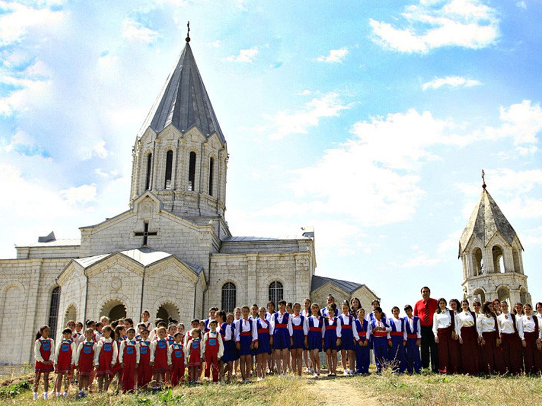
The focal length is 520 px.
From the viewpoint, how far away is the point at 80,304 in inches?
822

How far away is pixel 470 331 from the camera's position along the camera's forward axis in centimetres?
1081

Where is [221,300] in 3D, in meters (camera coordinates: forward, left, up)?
(23.37, 2.18, -4.33)

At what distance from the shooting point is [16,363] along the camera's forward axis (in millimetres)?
23344

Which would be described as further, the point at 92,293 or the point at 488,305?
the point at 92,293

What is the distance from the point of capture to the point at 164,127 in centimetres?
2772

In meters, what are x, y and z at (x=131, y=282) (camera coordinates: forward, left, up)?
(20.65, 5.42, -3.10)

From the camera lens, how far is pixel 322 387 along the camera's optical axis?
31.0 feet

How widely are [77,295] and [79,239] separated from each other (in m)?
6.63

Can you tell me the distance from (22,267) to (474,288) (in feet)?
70.2

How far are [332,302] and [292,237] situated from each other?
47.8 ft

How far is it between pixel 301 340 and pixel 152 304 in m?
10.7

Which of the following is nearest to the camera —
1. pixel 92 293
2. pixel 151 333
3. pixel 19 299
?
pixel 151 333

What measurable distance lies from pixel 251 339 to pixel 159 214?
13.9 m

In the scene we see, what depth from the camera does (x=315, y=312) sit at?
37.5ft

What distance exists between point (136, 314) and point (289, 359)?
9999mm

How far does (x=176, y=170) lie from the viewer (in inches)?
1059

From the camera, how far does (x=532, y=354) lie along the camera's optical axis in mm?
10800

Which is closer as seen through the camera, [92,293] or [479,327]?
[479,327]

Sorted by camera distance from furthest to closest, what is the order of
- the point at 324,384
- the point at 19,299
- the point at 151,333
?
the point at 19,299 > the point at 151,333 > the point at 324,384

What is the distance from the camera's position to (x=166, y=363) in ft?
35.6

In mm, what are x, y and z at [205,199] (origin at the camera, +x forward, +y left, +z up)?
(26929, 3346, 197)

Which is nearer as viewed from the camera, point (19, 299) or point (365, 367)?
point (365, 367)
